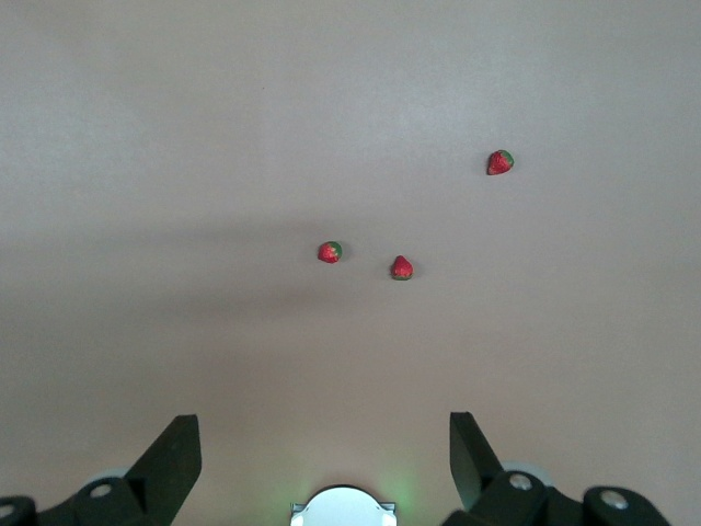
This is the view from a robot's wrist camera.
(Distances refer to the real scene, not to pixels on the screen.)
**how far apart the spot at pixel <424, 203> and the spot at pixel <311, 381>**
Roughly 34.4 cm.

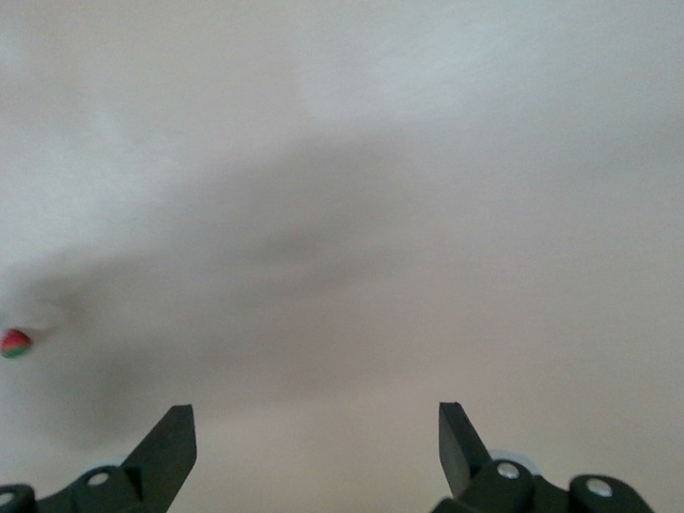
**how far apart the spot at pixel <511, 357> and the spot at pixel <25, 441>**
Roughly 70.4 cm.

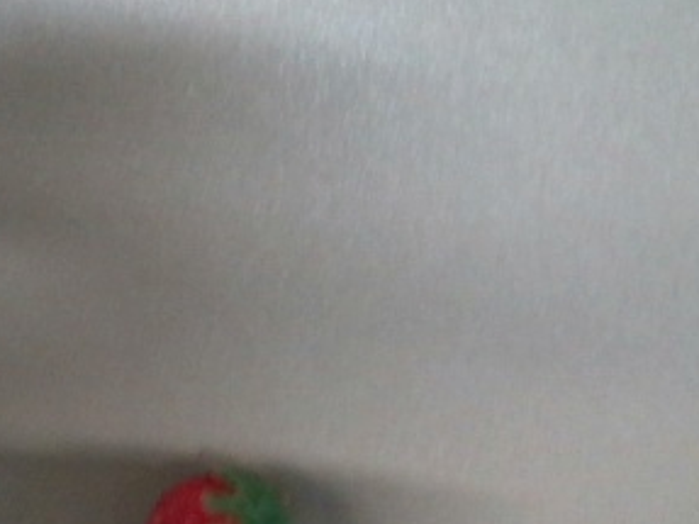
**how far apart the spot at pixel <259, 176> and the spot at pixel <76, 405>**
Roughly 5.1 cm.

